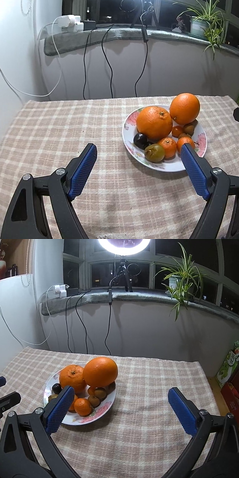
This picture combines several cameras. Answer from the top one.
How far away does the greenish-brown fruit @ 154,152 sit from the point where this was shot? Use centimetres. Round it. It's roughly 20 centimetres from the lens.
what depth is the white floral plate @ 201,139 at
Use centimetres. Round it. Its depth is about 25 centimetres.
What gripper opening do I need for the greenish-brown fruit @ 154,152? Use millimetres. 34 millimetres wide.
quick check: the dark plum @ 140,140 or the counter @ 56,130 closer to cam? The dark plum.
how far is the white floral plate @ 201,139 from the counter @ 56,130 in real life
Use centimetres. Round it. 33 centimetres
